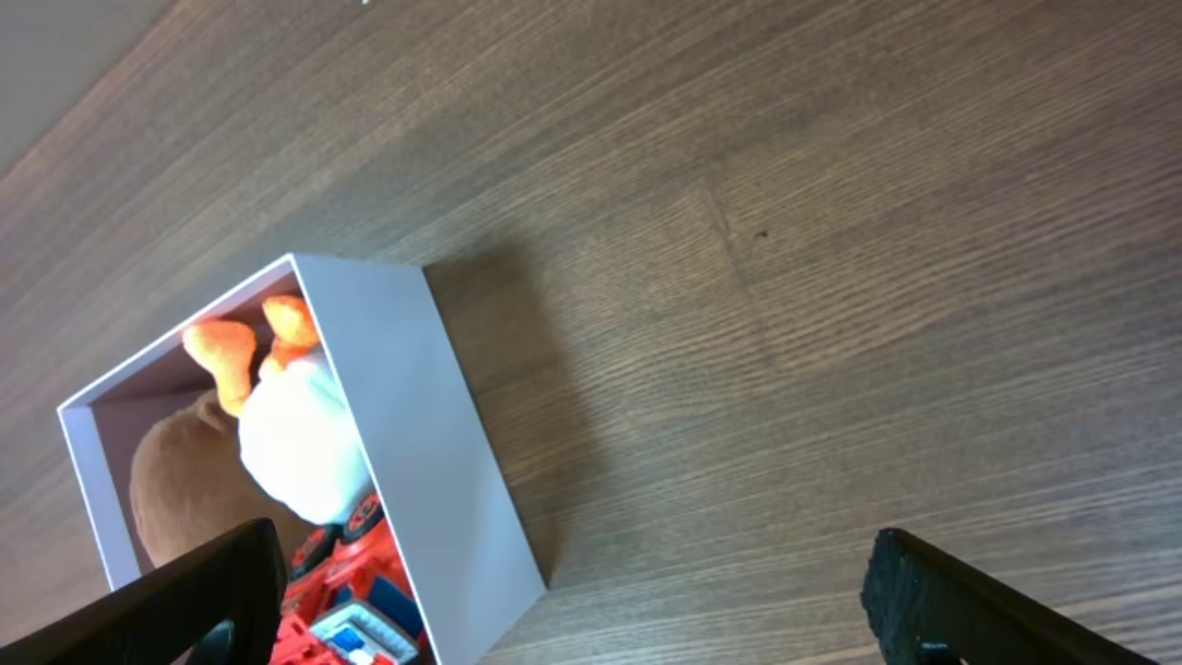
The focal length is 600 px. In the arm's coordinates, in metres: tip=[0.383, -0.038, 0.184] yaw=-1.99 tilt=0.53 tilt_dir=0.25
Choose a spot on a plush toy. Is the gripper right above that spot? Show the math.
Plush toy: at (298, 433)
Where the gripper would land: (731, 397)
Error right in the picture ≈ -0.192 m
Error up in the picture ≈ -0.020 m
Picture right, in the arm's axes = (cos(yaw), sin(yaw)) = (cos(-1.99), sin(-1.99)) = (-0.407, -0.913)
Picture up, in the arm's axes = (-sin(yaw), cos(yaw)) = (0.913, -0.407)
Move = error right · picture right + error up · picture up = -0.192 · (-0.407, -0.913) + (-0.020) · (0.913, -0.407) = (0.060, 0.183) m
New position = tip + move = (0.383, -0.038) + (0.060, 0.183) = (0.443, 0.145) m
Length of the move = √(0.060² + 0.183²) = 0.193 m
Lined up (within 0.02 m)? 0.193 ≥ 0.02, so no
